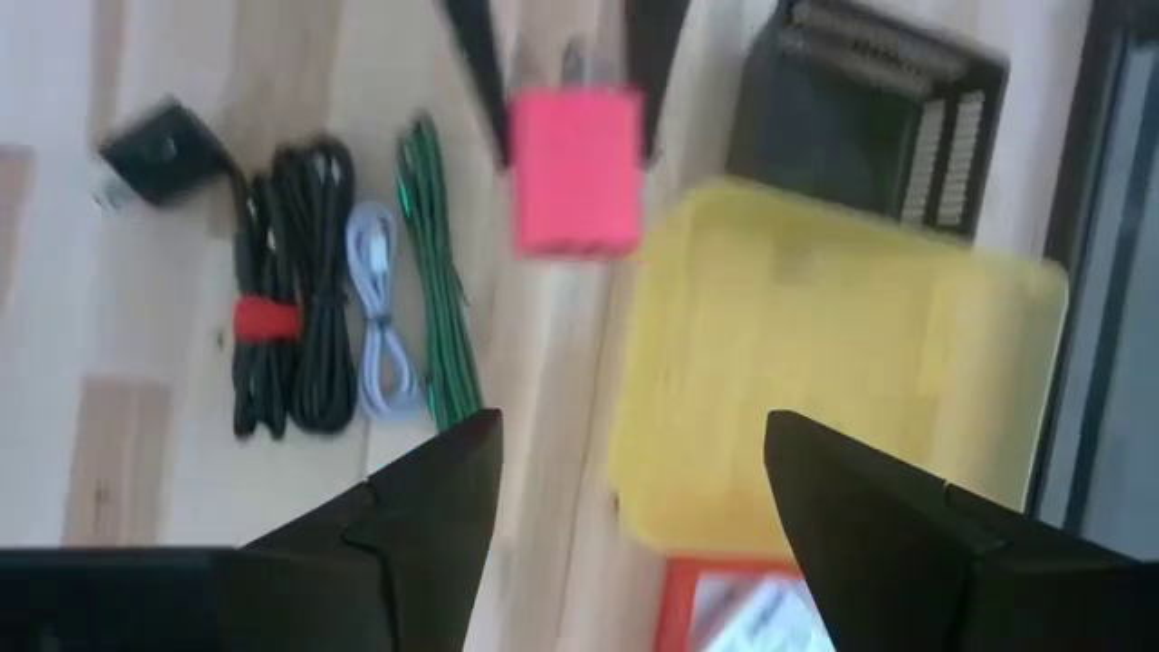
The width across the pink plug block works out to 0.032 metres.
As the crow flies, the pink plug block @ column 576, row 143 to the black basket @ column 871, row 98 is 0.315 metres.
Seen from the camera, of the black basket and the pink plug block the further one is the black basket.
